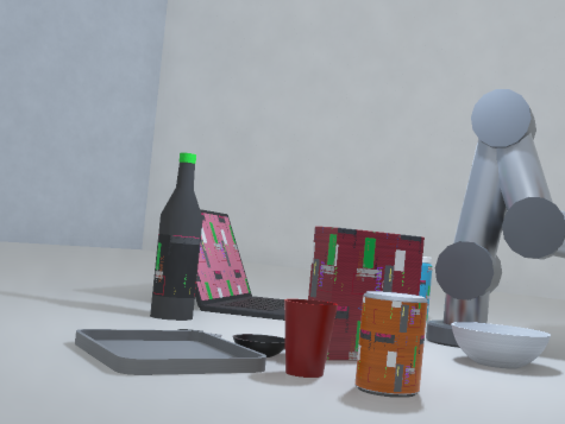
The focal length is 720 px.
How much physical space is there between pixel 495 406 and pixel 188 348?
416 millimetres

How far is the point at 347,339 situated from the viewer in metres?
1.010

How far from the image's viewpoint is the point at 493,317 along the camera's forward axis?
1.961 meters

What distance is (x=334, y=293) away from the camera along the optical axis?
999 mm

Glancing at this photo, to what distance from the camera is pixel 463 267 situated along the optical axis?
1.267m

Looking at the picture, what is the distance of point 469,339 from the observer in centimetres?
105.0

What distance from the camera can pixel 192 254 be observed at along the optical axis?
131.9cm

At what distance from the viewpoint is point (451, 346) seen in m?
1.257

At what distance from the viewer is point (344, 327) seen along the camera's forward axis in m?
1.007

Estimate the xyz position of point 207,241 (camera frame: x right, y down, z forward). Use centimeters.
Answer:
(-16.7, 6.7, 165.0)

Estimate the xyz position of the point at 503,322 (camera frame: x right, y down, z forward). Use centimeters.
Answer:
(57.4, 28.8, 184.0)

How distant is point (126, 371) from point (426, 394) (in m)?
0.333

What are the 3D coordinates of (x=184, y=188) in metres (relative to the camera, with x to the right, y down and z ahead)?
(-0.176, -0.043, 1.333)

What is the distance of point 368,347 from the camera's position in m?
0.795

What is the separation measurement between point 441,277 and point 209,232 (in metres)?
0.611

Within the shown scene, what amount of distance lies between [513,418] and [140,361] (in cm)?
39.9
